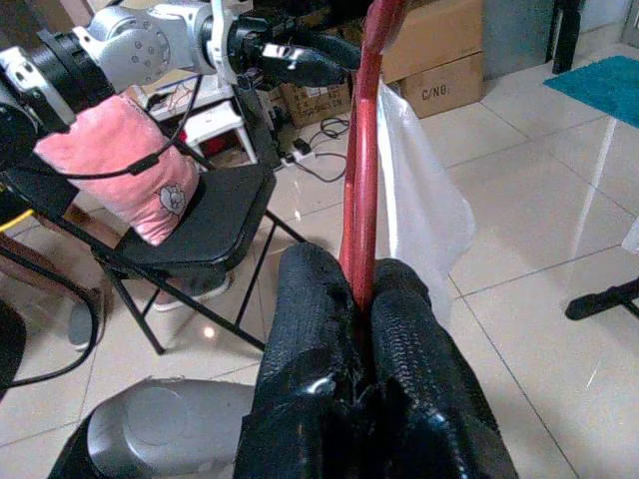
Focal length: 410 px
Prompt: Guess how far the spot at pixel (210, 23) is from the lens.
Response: Somewhere near 33.4 cm.

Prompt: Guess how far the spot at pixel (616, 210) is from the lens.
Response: Somewhere near 110.5 cm.

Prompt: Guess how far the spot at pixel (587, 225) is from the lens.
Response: Somewhere near 109.6 cm.

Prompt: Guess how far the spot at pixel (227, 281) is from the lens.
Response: Somewhere near 132.4 cm.

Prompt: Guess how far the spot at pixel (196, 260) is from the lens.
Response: Somewhere near 88.7 cm.

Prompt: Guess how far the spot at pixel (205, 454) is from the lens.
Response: Somewhere near 34.1 cm.

